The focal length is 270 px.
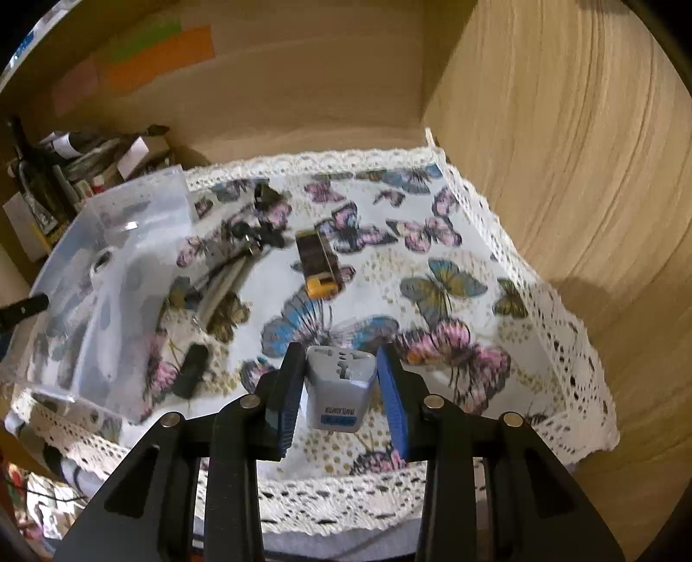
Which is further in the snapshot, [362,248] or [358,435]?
[362,248]

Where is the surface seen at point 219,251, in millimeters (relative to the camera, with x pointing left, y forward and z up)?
(122, 251, 36)

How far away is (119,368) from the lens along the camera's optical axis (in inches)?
6.33

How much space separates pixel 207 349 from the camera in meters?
0.182

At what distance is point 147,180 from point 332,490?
0.342 meters

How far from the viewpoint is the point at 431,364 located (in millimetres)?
166

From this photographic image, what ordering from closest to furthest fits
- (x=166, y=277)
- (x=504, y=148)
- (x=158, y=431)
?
(x=158, y=431)
(x=504, y=148)
(x=166, y=277)

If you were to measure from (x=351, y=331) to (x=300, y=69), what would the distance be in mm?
375

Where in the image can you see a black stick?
(190,372)

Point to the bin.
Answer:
[108,277]

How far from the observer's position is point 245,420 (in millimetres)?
68

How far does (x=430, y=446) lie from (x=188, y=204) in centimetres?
32.2

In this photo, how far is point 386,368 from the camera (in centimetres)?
10.0

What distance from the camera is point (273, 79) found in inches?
11.93

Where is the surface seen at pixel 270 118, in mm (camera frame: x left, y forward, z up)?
(108, 353, 267)

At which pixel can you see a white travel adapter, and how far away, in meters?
(340, 385), 0.106 meters

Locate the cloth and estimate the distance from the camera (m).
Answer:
(454,268), 0.219 m

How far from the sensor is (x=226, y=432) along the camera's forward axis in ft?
0.203

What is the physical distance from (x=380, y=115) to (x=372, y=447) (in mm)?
433

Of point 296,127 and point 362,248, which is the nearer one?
point 362,248

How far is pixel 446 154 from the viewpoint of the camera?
29.6cm
